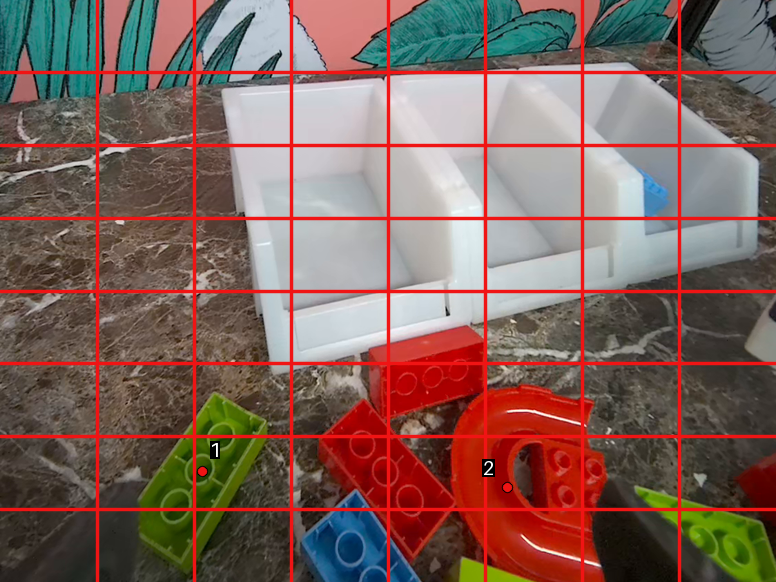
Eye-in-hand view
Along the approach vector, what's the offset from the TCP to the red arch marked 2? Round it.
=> Roughly 9 cm
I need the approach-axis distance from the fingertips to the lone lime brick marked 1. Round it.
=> Roughly 9 cm
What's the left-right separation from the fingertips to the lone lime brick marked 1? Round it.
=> Left by 7 cm
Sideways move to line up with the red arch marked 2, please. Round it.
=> Right by 7 cm
